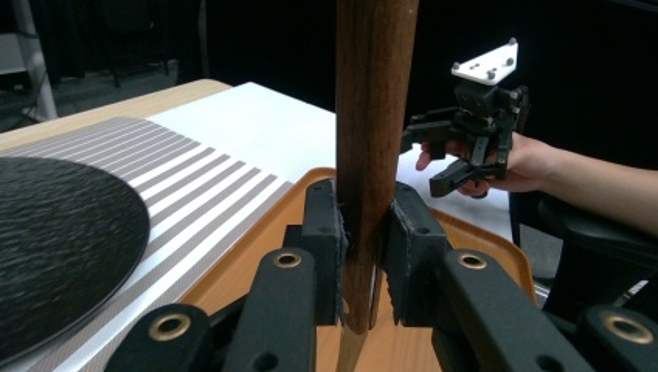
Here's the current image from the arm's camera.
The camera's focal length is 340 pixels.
The photo places the spot at column 162, row 45 at a depth of 240.4 centimeters.
The distance between the lens and the spot at column 174, row 169 is 38.0 centimeters.
How much farther the spot at column 83, row 143 is than the spot at column 253, row 259 from the camera: 8.8 centimeters.
The real-world distance between the spot at column 253, row 259 and the spot at column 548, row 265 is approximately 157.9 centimeters.
Of the spot at column 228, row 67 and the spot at column 422, row 163, the one with the larger depth is the spot at column 228, row 67.
